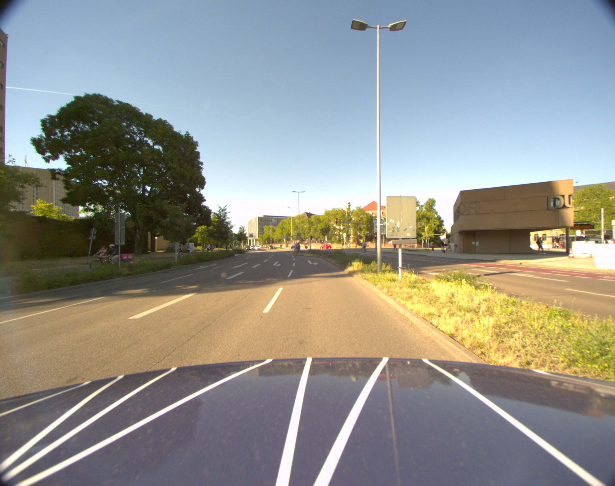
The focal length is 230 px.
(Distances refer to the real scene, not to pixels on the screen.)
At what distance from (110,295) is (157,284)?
7.28 feet

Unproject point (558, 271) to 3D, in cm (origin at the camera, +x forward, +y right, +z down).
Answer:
(1160, 1311, 151)

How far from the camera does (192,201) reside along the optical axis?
2881 cm

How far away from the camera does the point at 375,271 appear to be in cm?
1068

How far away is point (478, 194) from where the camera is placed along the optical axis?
84.0 ft

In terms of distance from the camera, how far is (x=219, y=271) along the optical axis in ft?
51.9

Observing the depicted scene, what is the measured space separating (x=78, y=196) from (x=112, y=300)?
84.5 feet

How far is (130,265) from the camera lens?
583 inches

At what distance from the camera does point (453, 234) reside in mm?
39431

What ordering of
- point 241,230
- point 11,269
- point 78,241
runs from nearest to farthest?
point 11,269 → point 78,241 → point 241,230

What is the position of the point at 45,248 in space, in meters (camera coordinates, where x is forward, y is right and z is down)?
(26.87, -30.95, 0.70)

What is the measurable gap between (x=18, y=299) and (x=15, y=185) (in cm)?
402

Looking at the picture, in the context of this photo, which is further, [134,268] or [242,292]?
[134,268]

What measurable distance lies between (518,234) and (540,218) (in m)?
4.38

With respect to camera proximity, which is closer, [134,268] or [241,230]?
[134,268]

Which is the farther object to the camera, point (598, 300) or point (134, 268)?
point (134, 268)

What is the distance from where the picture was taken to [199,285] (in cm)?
1031

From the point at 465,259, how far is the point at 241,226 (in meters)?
41.3

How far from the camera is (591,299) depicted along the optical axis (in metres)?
6.39

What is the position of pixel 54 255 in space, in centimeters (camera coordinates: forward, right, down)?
(2644, -2940, 151)

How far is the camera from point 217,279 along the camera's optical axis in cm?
1179

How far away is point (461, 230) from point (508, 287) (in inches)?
830

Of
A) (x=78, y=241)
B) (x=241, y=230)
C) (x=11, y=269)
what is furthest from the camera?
(x=241, y=230)
